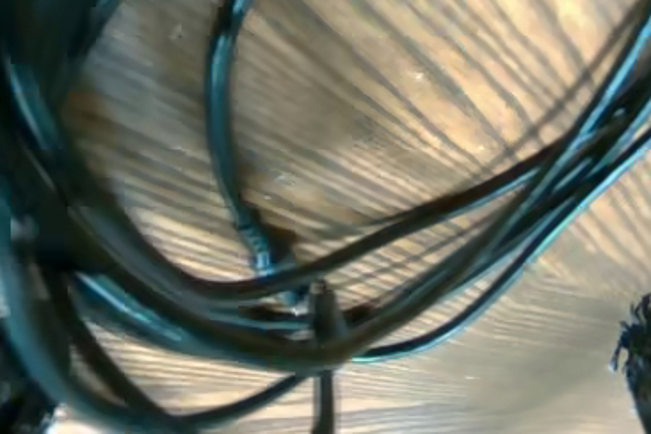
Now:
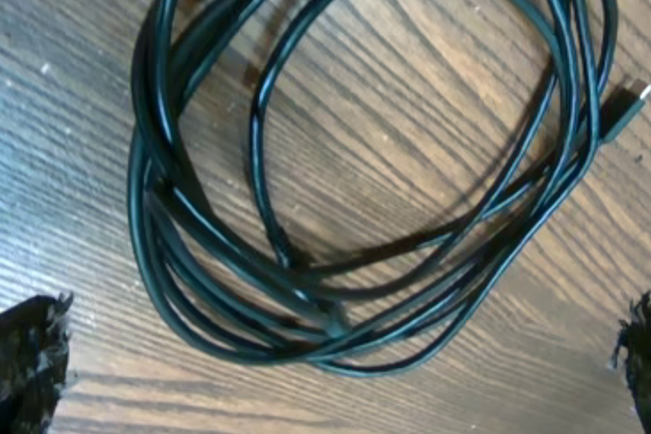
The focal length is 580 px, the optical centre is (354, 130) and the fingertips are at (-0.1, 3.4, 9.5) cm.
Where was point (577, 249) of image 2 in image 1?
[622, 199]
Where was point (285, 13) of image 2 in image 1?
out of view
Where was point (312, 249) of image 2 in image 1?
[300, 227]
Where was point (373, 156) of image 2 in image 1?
[397, 103]
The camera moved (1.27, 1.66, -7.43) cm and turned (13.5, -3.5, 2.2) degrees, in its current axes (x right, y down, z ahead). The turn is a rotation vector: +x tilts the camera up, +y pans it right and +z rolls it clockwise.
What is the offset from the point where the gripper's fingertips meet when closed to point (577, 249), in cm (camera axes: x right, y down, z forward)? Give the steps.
Same point in image 1: (622, 199)
Lens distortion: small
Corrected for the turn = (622, 199) rotated by (-13.5, 3.5, -2.2) degrees = (689, 337)
Disparity in x = 689 - 577 = 112 px
Pixels from centre = 689 - 354 = 335 px
Depth = (focal length * move right - pixels from centre * move ahead) / disparity = (580 * 1.27 - 335 * (-7.43)) / 112 = (736.6 - (-2489.05)) / 112 = 3225.65 / 112 = 28.8 cm
Right of the camera = (x - centre x) * depth / focal length = (577 - 354) * 28.8 / 580 = 11.1 cm
Down from the camera = (y - centre y) * depth / focal length = (249 - 130) * 28.8 / 580 = 5.9 cm
From the fingertips = (right, down, depth) - fingertips = (11.1, 5.9, 28.8) - (-0.1, 3.4, 9.5) = (11.2, 2.5, 19.3) cm
Would closing now pinch that exact spot? no
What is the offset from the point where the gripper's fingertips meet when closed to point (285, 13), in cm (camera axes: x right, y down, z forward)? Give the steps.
Same point in image 1: out of view, so can't triangulate
Depth: about 17.9 cm
Right of the camera = (x - centre x) * depth / focal length = (285 - 354) * 17.9 / 580 = -2.1 cm
Down from the camera = (y - centre y) * depth / focal length = (13 - 130) * 17.9 / 580 = -3.6 cm
From the fingertips = (right, down, depth) - fingertips = (-2.1, -3.6, 17.9) - (-0.1, 3.4, 9.5) = (-2.0, -7.0, 8.4) cm
Would closing now pinch that exact spot? no
